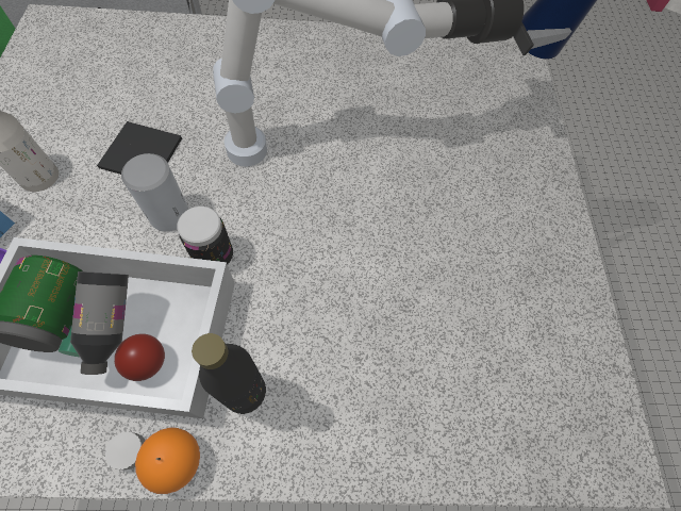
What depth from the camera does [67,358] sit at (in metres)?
0.612

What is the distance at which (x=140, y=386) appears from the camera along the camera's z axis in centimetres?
60.0

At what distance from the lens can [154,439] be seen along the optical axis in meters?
0.520

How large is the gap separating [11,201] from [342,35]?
0.710m

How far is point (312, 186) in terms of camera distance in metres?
0.768

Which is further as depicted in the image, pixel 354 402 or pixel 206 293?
pixel 206 293

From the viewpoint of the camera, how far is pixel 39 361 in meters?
0.608

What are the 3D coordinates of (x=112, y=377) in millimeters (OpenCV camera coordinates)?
(-316, 169, 604)

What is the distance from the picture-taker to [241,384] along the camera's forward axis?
0.468 metres

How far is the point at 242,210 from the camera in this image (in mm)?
739

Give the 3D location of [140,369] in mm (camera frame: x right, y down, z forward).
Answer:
(-257, 147, 562)

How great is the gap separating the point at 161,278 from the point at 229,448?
0.267 metres

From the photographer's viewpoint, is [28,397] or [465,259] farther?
[465,259]

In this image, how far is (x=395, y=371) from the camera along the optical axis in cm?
63.2

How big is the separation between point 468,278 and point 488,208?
14.6 centimetres

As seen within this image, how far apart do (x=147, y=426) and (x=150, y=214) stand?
30.3cm
